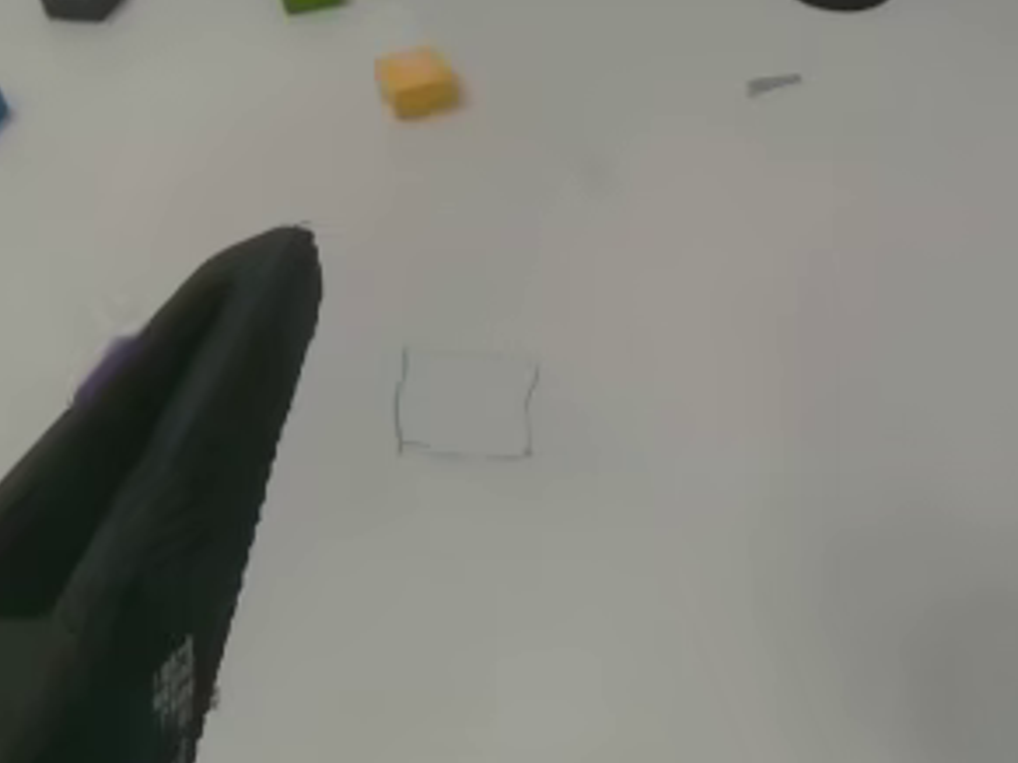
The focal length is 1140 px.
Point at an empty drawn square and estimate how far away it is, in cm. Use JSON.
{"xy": [467, 397], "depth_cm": 40.6}
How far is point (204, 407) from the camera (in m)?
0.09
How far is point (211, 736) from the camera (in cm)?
31.7
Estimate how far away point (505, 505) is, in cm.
37.4
